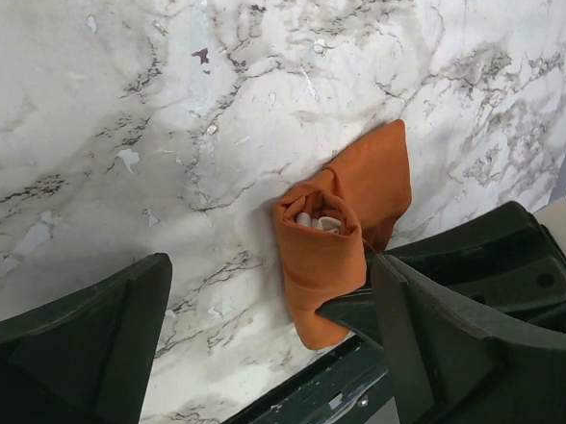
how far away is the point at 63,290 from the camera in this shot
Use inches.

Approximately 5.5 in.

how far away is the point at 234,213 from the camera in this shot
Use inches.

Approximately 7.1 in.

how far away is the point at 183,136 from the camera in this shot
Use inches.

Approximately 5.9 in.

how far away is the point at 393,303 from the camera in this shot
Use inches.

Approximately 4.8 in.

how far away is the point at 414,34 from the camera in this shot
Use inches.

Approximately 8.7 in.

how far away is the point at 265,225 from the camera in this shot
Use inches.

Approximately 7.7 in.

